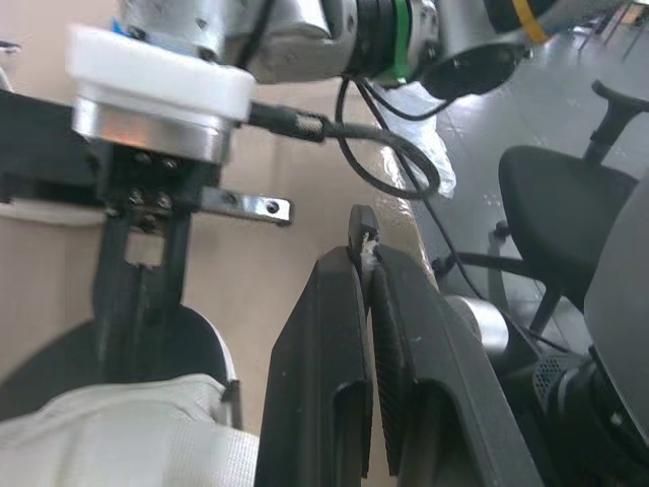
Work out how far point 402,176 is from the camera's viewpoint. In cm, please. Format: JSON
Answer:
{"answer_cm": 33.4}
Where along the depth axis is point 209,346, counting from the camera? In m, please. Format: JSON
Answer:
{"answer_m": 0.181}
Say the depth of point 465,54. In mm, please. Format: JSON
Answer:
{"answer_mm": 253}
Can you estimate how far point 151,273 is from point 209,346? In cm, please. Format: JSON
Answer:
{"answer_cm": 4.3}
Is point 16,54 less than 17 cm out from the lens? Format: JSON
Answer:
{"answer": false}
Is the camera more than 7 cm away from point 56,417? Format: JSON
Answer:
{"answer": true}
